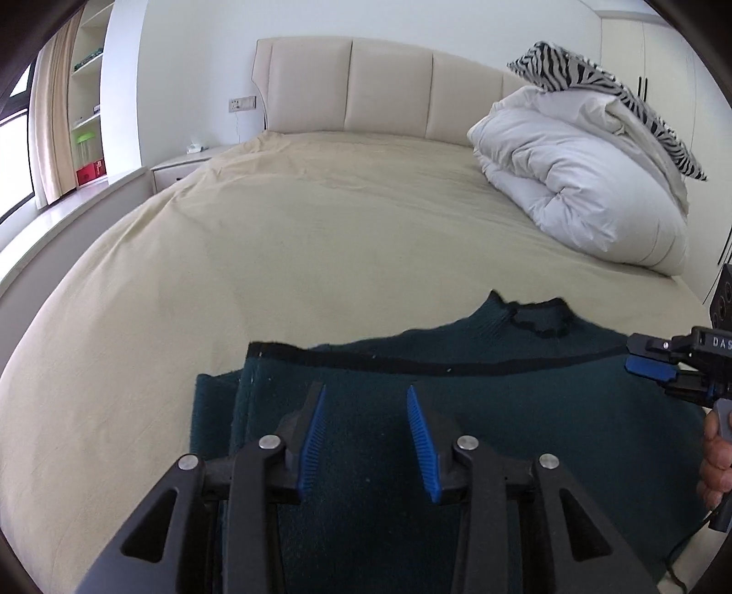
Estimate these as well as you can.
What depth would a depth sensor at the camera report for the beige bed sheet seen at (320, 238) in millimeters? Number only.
299
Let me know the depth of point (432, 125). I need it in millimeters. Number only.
1191
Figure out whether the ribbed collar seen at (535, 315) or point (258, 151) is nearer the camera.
ribbed collar seen at (535, 315)
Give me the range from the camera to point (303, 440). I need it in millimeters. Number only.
78
